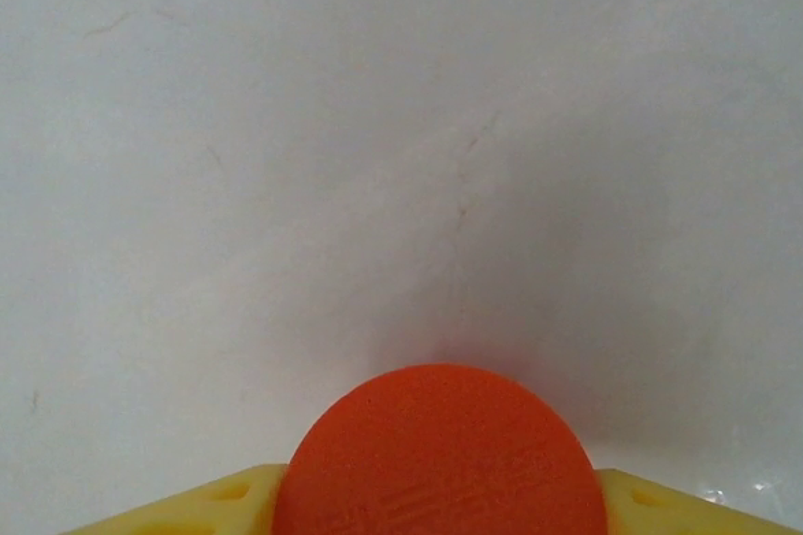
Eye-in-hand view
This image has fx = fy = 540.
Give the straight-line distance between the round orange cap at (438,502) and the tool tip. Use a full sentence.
The straight-line distance between the gripper tips and the round orange cap at (438,502) is 15mm.
